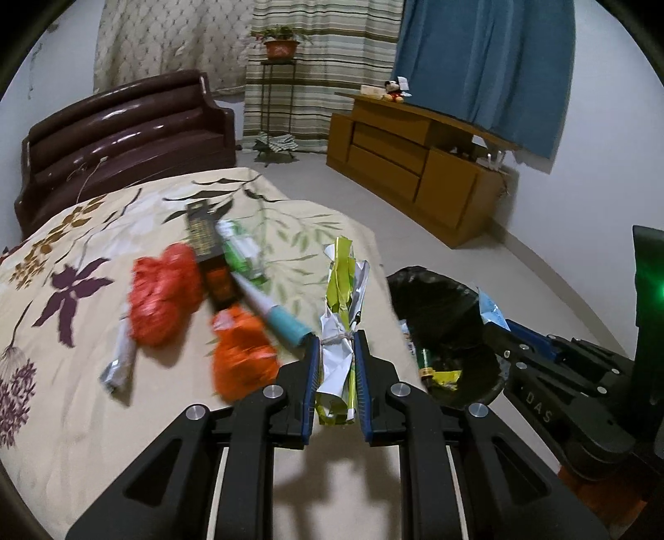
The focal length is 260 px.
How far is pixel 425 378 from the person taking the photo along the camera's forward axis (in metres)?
0.374

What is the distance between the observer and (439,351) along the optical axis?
0.403 metres

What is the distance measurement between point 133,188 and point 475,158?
1.508 metres

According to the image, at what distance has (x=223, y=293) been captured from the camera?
170 mm

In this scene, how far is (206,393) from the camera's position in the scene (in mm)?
133

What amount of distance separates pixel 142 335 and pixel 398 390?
15.8cm

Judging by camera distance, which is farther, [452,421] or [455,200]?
[455,200]

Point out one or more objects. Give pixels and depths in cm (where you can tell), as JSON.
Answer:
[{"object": "green wrapper", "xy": [341, 332], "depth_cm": 11.3}, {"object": "bed", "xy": [83, 374]}]

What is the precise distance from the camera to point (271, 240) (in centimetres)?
24.7

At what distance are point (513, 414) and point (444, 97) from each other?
193.2cm

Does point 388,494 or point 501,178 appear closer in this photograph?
point 388,494

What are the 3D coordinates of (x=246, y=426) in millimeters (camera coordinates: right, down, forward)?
(-25, 42, 61)

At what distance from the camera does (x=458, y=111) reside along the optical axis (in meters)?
1.341

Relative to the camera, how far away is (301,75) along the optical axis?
1717 millimetres

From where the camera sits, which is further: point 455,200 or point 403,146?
point 403,146

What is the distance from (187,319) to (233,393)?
3.12 inches

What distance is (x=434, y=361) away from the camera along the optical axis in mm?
403

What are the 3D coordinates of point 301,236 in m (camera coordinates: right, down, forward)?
(-0.034, -0.043, 0.253)
